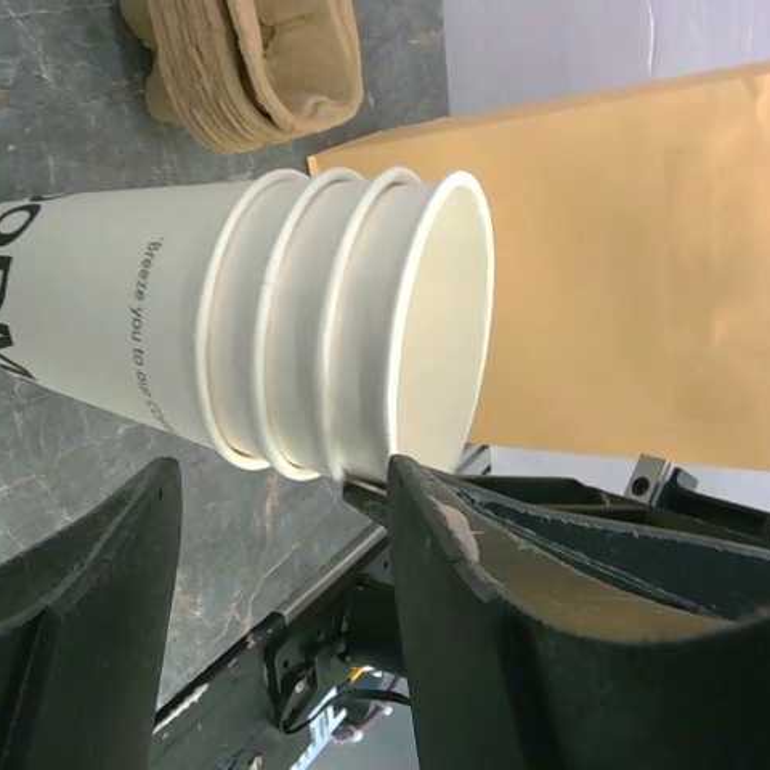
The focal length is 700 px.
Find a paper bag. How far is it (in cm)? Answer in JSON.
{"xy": [636, 177], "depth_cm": 35.9}
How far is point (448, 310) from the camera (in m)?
0.210
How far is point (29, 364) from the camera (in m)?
0.222
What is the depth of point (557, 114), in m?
0.369
